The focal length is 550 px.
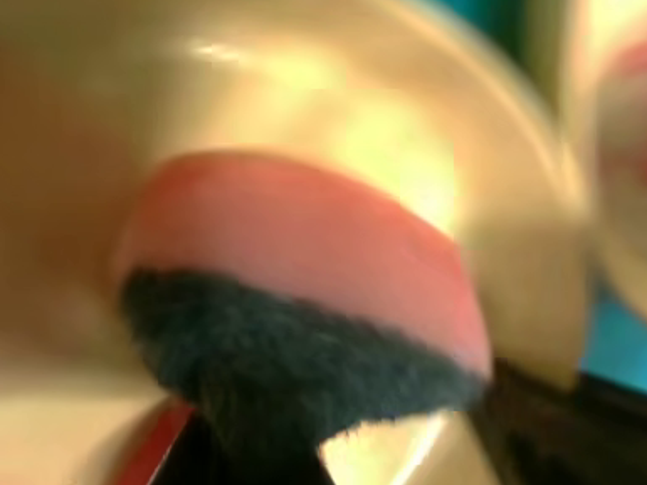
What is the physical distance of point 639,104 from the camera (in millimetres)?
118

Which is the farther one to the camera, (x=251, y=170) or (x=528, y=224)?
(x=528, y=224)

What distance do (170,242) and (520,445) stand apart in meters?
0.085

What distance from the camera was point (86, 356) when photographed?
0.093 meters

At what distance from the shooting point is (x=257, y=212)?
8.9 cm

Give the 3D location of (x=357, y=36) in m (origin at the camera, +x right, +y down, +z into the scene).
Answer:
(0.005, -0.032, 0.084)

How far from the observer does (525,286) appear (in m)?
0.126

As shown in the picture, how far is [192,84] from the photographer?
0.077m

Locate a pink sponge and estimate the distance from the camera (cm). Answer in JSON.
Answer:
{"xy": [308, 239], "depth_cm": 9.5}

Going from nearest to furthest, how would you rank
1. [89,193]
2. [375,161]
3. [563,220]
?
1. [89,193]
2. [375,161]
3. [563,220]

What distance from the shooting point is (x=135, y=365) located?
0.316 feet

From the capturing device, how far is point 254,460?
2.86 inches

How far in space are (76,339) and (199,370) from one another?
1.11 inches

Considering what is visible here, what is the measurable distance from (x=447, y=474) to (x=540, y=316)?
2.13 inches

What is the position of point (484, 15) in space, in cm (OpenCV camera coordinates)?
(2.6, -3.7, 9.3)

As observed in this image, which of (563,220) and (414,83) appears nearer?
(414,83)

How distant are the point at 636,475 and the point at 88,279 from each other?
102mm

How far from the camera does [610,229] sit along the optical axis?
0.134m
